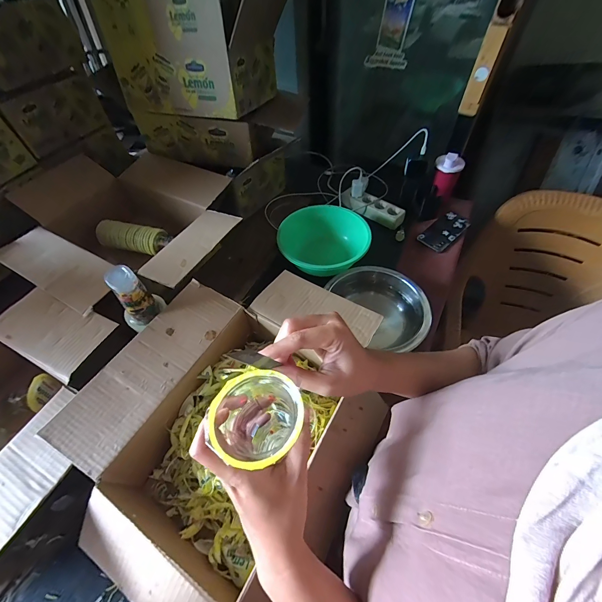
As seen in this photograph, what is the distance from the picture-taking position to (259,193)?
906 millimetres

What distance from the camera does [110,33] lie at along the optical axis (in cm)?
68.2

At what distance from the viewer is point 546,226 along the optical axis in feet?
3.27

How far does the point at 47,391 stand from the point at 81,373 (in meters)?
0.15

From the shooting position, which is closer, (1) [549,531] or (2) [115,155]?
(1) [549,531]

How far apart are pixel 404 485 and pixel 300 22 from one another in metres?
1.11

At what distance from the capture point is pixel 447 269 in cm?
79.4

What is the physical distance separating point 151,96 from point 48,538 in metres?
0.93

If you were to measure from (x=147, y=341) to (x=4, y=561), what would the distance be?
1.264 ft

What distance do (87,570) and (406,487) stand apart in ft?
1.74

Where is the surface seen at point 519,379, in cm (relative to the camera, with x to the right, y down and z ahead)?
(16.8, 6.0, 23.1)

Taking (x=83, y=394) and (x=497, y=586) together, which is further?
(x=83, y=394)

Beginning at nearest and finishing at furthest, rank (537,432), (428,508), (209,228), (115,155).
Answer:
(537,432) < (428,508) < (209,228) < (115,155)

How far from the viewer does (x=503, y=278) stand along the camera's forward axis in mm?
1080

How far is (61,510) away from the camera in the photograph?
0.50 meters

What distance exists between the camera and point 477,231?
40.07 inches

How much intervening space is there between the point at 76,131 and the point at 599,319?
116.2 centimetres

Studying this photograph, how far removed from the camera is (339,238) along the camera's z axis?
81.1 centimetres

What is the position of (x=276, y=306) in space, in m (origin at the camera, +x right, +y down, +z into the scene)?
(-0.048, 0.010, 0.579)

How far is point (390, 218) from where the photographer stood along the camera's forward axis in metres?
0.87

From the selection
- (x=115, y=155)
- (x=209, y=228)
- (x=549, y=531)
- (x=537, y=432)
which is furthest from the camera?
(x=115, y=155)

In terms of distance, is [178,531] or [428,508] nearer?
[428,508]

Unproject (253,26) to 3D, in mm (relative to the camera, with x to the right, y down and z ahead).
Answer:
(-111, -636, 696)
